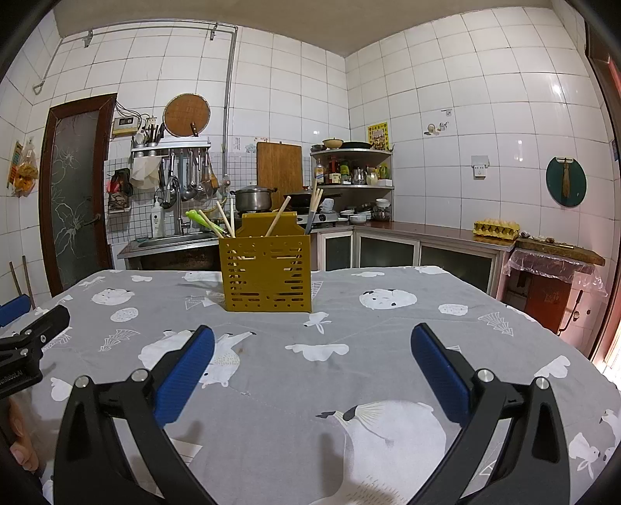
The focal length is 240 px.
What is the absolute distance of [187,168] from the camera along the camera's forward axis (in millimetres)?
1455

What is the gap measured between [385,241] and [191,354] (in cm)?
155.2

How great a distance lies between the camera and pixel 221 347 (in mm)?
286

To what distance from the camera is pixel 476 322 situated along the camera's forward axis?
31.1 centimetres

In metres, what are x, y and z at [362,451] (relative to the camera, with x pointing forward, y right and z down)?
(0.138, 0.040, 0.155)

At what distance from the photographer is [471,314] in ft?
1.11

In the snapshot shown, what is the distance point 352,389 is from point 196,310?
306mm

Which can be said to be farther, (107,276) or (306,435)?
(107,276)

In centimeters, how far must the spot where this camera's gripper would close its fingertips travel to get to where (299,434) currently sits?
11.8

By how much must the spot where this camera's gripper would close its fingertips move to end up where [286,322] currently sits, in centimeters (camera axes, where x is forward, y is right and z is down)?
(23.3, -4.0, 6.8)

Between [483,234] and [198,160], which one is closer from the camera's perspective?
[483,234]

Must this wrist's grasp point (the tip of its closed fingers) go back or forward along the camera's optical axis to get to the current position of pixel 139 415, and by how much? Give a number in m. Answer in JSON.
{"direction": "back", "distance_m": 0.086}

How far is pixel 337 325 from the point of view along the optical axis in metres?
0.35

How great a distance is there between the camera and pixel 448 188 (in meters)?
1.60

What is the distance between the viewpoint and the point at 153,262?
3.519 ft

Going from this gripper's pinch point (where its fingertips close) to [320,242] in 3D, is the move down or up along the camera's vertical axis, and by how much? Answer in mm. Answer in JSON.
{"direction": "up", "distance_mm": 123}

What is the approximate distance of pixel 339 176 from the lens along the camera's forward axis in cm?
203.7

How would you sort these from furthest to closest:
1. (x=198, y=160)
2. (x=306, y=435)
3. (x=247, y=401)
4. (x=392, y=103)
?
(x=392, y=103) > (x=198, y=160) > (x=247, y=401) > (x=306, y=435)

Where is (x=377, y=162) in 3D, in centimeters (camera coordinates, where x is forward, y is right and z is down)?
(205.5, 61.7, -86.6)

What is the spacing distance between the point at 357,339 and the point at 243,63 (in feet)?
7.39

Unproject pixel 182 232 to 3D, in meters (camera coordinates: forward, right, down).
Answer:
(1.457, -0.877, -0.152)

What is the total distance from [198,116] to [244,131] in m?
0.41

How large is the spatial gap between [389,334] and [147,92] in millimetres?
2055

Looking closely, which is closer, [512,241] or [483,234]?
[512,241]

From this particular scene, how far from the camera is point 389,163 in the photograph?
6.598ft

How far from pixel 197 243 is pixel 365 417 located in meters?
1.15

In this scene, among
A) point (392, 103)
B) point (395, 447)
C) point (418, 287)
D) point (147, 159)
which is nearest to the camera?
point (395, 447)
